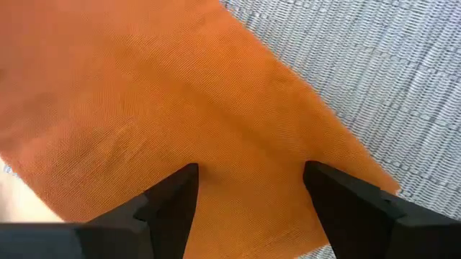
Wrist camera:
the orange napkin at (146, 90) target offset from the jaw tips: 5.4 centimetres to the left / 3.5 centimetres up / 2.2 centimetres forward.
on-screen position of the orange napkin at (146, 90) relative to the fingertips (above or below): Above.
